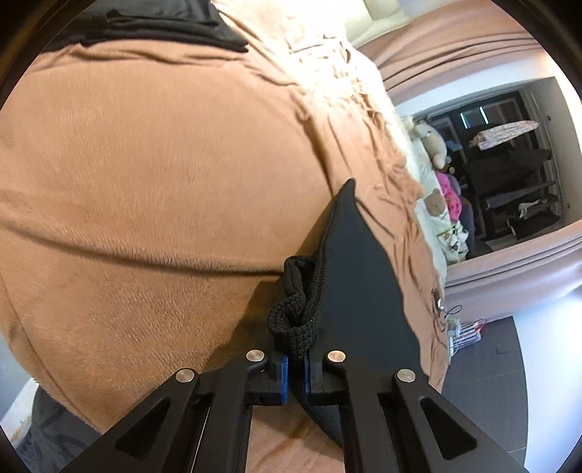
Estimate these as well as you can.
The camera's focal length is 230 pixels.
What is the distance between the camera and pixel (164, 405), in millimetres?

~46 millimetres

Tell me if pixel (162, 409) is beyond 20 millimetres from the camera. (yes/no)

yes

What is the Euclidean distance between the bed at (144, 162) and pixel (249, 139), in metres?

~0.11 metres

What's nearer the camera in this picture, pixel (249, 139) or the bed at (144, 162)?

the bed at (144, 162)

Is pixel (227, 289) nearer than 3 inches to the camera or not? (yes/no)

no

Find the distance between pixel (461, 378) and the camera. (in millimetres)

~1173 millimetres

